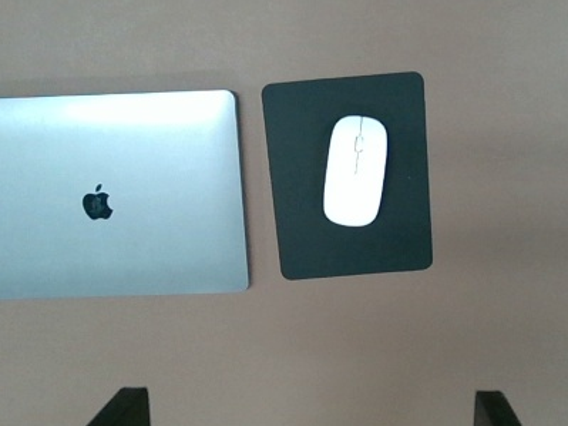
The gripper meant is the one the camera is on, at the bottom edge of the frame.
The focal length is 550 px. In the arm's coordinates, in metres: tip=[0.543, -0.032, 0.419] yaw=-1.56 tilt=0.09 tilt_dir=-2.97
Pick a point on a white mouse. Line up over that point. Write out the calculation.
White mouse: pixel (356, 164)
Where the gripper would land: (329, 201)
Gap right in the image ~ 0.027 m
Gap up in the image ~ 0.036 m
Image right, in the arm's axes = (cos(yaw), sin(yaw)) = (cos(-1.56), sin(-1.56)) = (0.011, -1.000)
Image up, in the arm's axes = (-sin(yaw), cos(yaw)) = (1.000, 0.011)
Move = gap right * image right + gap up * image up = 0.027 * (0.011, -1.000) + 0.036 * (1.000, 0.011) = (0.036, -0.027) m
New position = tip + move = (0.543, -0.032) + (0.036, -0.027) = (0.579, -0.059) m
Length of the move = sqrt(0.036**2 + (-0.027)**2) = 0.045 m
Already lined up (within 0.02 m)? 0.045 >= 0.02, so no
